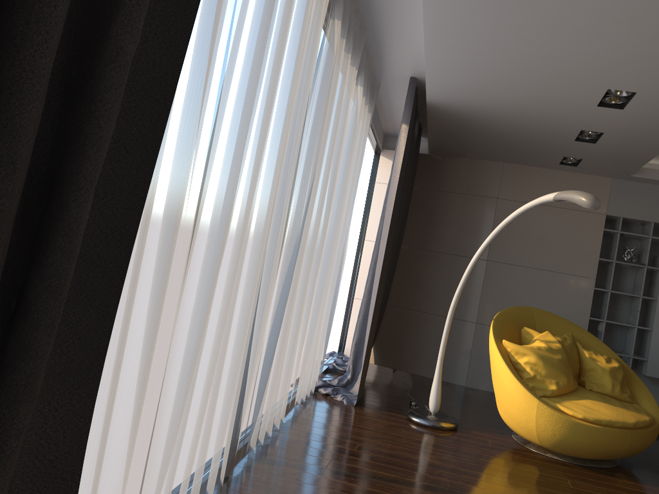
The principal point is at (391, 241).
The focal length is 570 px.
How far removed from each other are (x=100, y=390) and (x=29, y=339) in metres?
0.65

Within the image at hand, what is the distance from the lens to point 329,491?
272 cm

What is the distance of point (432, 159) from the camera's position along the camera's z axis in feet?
21.4

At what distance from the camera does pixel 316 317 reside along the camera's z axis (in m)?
4.05

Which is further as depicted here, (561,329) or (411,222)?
(411,222)

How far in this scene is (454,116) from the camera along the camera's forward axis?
4.87 metres

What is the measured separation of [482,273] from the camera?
6219mm

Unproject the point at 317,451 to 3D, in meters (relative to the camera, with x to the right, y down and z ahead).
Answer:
(-0.43, 1.21, 3.25)

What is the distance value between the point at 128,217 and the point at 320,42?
2110mm

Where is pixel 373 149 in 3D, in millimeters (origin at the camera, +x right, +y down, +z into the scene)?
(-203, -1029, 6340)

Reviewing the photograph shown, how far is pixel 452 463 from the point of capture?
11.4 feet

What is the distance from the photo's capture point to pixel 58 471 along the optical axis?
101cm

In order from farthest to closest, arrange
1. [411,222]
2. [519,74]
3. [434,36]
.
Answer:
[411,222] > [519,74] > [434,36]

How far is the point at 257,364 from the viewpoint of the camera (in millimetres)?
2801

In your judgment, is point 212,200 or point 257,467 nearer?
point 212,200

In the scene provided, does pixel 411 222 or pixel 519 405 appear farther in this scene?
pixel 411 222

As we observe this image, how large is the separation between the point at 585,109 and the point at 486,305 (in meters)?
2.68

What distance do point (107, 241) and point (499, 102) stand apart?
12.1 feet

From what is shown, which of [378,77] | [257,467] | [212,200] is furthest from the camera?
[378,77]

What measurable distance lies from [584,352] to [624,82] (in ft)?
7.14

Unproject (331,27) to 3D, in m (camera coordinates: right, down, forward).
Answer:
(-0.33, -1.17, 3.10)

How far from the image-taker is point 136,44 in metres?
0.93

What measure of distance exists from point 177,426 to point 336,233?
2.38 m
